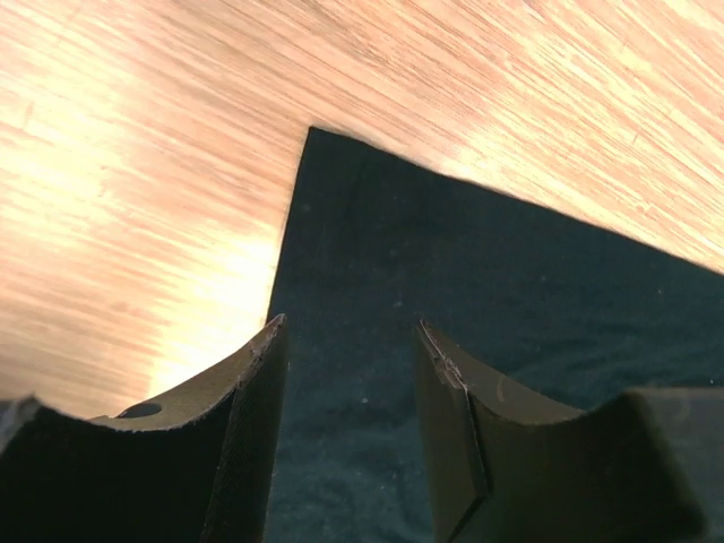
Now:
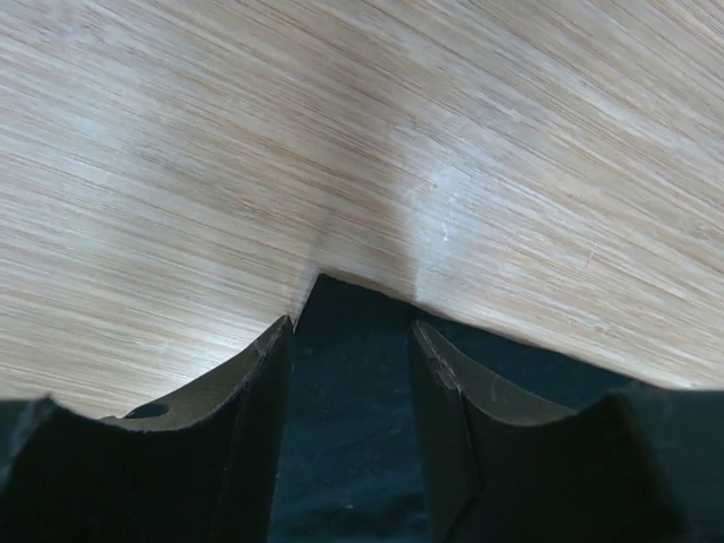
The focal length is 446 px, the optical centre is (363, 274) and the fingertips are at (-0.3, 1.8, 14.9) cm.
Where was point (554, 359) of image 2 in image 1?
[602, 236]
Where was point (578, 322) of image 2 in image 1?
[624, 200]
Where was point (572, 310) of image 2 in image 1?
[620, 186]
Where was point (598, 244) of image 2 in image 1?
[645, 119]
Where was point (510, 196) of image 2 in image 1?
[579, 63]
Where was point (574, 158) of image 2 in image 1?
[632, 33]
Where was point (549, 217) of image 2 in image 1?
[608, 88]
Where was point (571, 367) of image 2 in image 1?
[616, 244]
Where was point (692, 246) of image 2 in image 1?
[719, 127]
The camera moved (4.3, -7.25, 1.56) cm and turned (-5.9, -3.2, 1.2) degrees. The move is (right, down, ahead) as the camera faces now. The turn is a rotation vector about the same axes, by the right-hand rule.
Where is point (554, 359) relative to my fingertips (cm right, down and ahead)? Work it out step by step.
In image 1: (602, 236)
Lens distortion: small
With the camera's turn undone = (602, 236) rotated by (5.9, 3.2, -1.2) degrees = (638, 182)
Disparity in y = 182 - 359 = -177 px
Pixels from centre = 182 - 274 = -92 px
Depth = (focal length × move down - pixels from centre × move ahead) / disparity = (446 × (-7.25) - (-92) × 1.56) / (-177) = (-3233.5 - (-143.52)) / (-177) = -3089.98 / (-177) = 17.5 cm
Right of the camera = (x - centre x) × depth / focal length = (554 - 363) × 17.5 / 446 = 7.5 cm
Down from the camera = (y - centre y) × depth / focal length = (359 - 274) × 17.5 / 446 = 3.3 cm
From the fingertips = (right, down, depth) - fingertips = (7.5, 3.3, 17.5) - (-0.3, 1.8, 14.9) = (7.8, 1.5, 2.6) cm
Between the fingers? no
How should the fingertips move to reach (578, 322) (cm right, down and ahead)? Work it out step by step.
In image 1: (624, 200)
Lens distortion: small
With the camera's turn undone = (624, 200) rotated by (5.9, 3.2, -1.2) degrees = (663, 142)
Disparity in y = 142 - 322 = -180 px
Pixels from centre = 142 - 274 = -132 px
Depth = (focal length × move down - pixels from centre × move ahead) / disparity = (446 × (-7.25) - (-132) × 1.56) / (-180) = (-3233.5 - (-205.92)) / (-180) = -3027.58 / (-180) = 16.8 cm
Right of the camera = (x - centre x) × depth / focal length = (578 - 363) × 16.8 / 446 = 8.1 cm
Down from the camera = (y - centre y) × depth / focal length = (322 - 274) × 16.8 / 446 = 1.8 cm
From the fingertips = (right, down, depth) - fingertips = (8.1, 1.8, 16.8) - (-0.3, 1.8, 14.9) = (8.4, 0.0, 1.9) cm
Between the fingers? no
